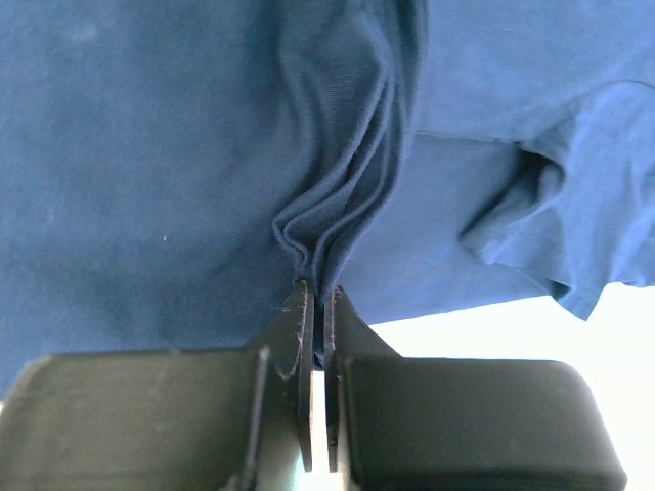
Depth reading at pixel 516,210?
22.3 cm.
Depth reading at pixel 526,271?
25.4 cm.
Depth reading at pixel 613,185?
25.3 cm.
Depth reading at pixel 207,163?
15.2 cm.
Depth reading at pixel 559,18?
19.6 cm.
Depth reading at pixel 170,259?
16.3 cm.
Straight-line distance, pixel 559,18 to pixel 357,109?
13.2 cm.
